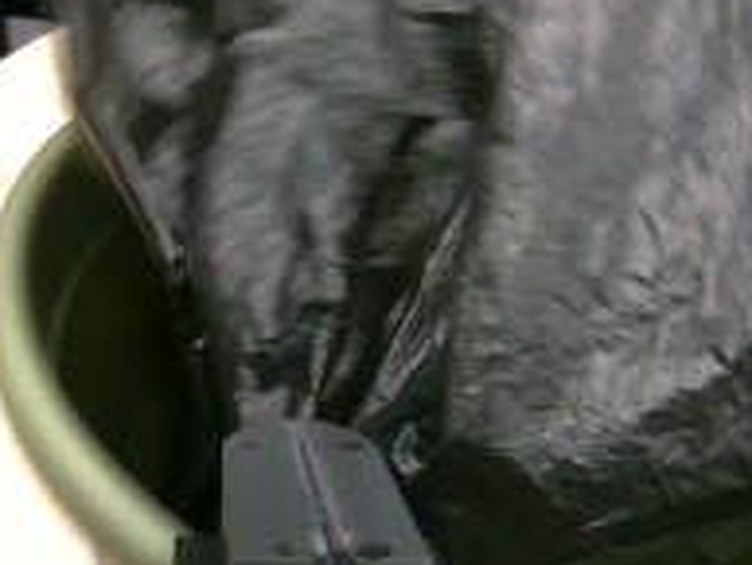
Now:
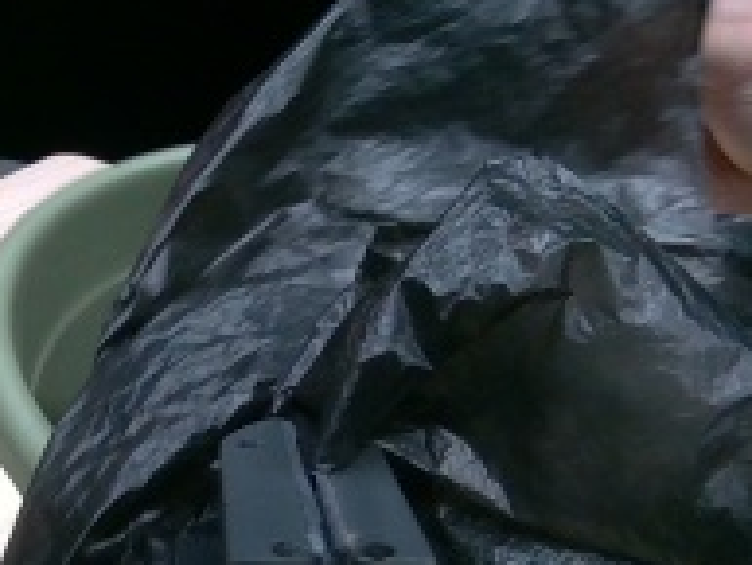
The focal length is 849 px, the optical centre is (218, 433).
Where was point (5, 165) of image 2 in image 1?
[13, 27]
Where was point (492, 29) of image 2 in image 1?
out of view
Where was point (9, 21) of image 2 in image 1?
out of view
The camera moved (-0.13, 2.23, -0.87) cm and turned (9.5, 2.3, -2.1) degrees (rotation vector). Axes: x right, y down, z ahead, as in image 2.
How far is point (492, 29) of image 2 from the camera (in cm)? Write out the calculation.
In image 1: out of view, so can't triangulate
Depth ~ 15.2 cm
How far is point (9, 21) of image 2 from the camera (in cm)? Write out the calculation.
In image 1: out of view, so can't triangulate
Depth ~ 158.6 cm
